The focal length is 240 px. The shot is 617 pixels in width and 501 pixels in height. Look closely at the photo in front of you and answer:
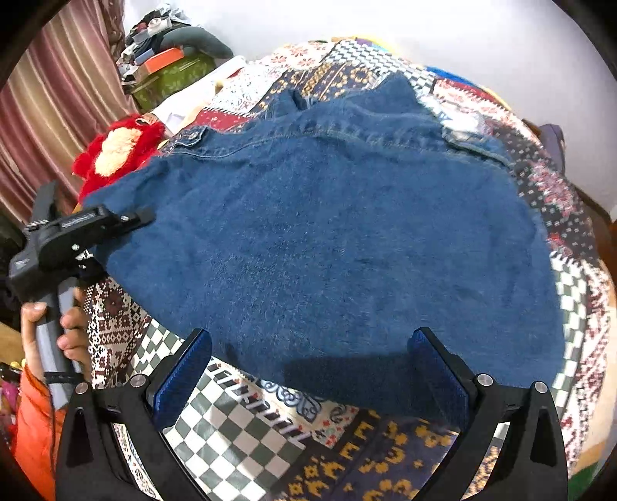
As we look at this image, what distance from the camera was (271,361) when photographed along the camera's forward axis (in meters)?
0.134

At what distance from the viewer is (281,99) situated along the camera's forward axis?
23.6 cm

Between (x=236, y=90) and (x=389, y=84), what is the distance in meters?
0.353

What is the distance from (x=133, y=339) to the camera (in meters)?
0.218

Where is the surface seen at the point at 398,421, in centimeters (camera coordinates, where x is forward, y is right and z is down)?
(12.8, 6.0, 11.2)

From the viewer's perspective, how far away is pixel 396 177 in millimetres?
161

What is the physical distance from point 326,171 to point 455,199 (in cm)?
10.0

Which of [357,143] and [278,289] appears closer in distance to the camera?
[278,289]

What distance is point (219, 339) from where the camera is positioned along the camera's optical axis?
0.143 metres

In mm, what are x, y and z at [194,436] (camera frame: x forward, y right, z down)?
(128, -90, 135)

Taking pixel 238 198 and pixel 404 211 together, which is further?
pixel 238 198

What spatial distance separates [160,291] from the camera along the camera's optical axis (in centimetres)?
16.3

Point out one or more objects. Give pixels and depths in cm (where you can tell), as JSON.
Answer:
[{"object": "red plush toy", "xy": [115, 153]}, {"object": "blue denim jacket", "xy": [328, 231], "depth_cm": 16.2}, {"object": "patchwork quilt", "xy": [251, 416], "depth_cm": 14.1}, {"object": "green box", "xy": [169, 73]}, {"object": "striped curtain", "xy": [58, 96]}]

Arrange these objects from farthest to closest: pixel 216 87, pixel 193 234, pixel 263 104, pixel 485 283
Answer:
pixel 216 87 → pixel 263 104 → pixel 193 234 → pixel 485 283

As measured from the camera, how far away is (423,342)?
0.093m

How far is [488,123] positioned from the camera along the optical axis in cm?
24.3

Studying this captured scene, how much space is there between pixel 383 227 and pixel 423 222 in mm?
30

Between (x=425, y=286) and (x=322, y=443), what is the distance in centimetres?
12.6
